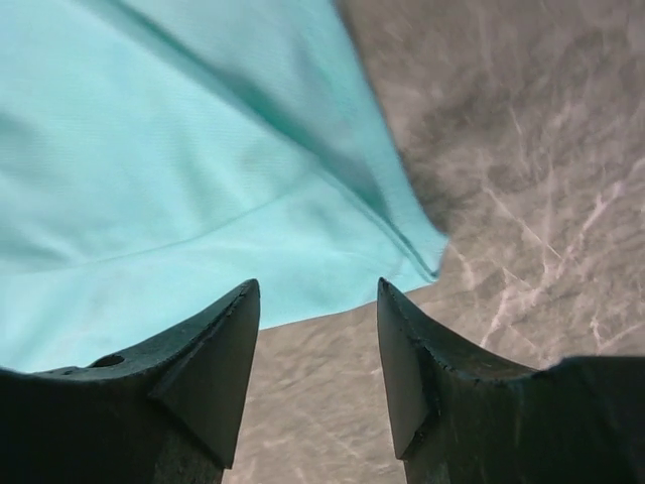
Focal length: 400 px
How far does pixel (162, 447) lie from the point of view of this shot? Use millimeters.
67 mm.

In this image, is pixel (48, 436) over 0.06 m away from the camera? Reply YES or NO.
NO.

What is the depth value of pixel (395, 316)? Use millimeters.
107 mm.

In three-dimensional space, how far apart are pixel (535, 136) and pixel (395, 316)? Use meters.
0.116 m.

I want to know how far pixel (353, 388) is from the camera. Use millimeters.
282 mm.

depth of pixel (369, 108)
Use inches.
6.7 in.

